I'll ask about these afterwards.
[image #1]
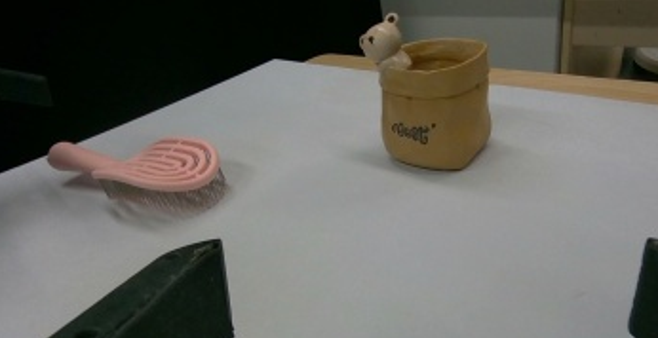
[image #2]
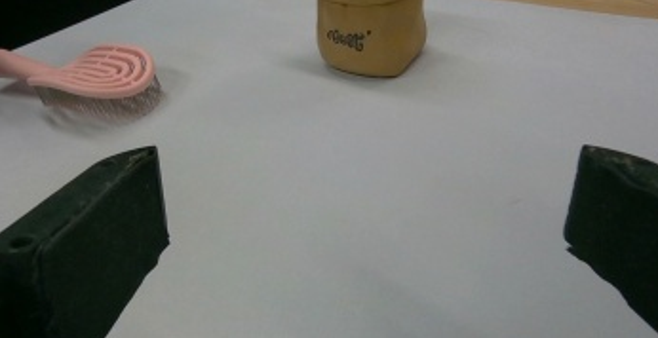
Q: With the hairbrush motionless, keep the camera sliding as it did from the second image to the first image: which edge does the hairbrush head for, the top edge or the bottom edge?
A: the bottom edge
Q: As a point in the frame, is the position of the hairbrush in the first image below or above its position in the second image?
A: below
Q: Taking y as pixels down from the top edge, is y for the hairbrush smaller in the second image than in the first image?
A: yes
